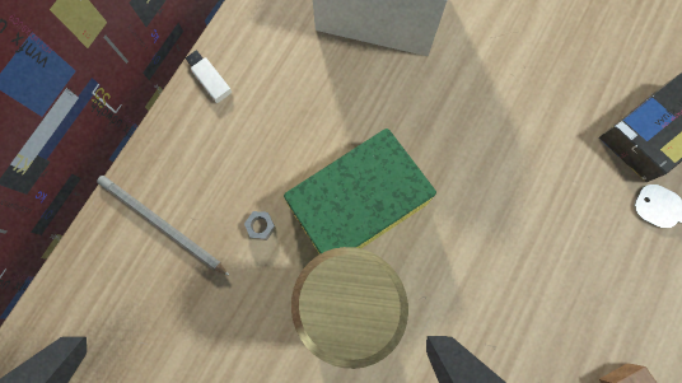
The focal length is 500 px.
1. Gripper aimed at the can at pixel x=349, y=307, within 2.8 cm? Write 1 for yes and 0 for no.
0
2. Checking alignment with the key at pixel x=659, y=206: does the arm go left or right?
Right.
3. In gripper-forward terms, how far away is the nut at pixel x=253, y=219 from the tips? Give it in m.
0.237 m.
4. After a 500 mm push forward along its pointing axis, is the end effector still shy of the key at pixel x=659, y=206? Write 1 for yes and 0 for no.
0
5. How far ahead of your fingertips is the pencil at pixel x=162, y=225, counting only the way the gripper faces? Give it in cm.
24.2 cm.
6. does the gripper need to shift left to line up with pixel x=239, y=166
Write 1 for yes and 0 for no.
1
